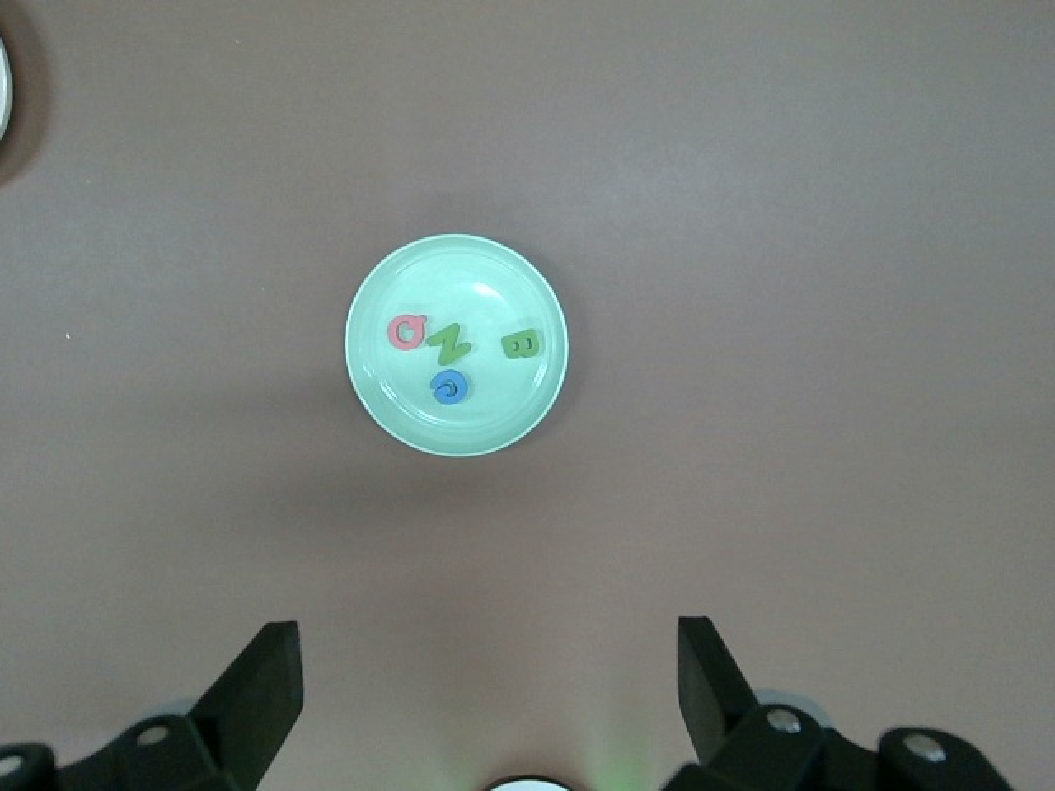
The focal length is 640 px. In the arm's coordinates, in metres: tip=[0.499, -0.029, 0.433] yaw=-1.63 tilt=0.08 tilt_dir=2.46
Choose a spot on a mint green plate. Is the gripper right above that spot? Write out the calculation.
Mint green plate: pixel (455, 336)
Spot straight below the gripper: (536, 380)
Gap right in the picture ≈ -0.073 m
Gap up in the picture ≈ 0.040 m
Picture right, in the arm's axes = (cos(yaw), sin(yaw)) = (cos(-1.63), sin(-1.63)) = (-0.059, -0.998)
Picture up, in the arm's axes = (-sin(yaw), cos(yaw)) = (0.998, -0.059)
Move = gap right × picture right + gap up × picture up = -0.073 × (-0.059, -0.998) + 0.040 × (0.998, -0.059) = (0.044, 0.070) m
Goal = tip + move = (0.499, -0.029) + (0.044, 0.070) = (0.543, 0.041) m
Distance to move = √(0.044² + 0.070²) = 0.083 m
Lined up (within 0.02 m)? 0.083 ≥ 0.02, so no
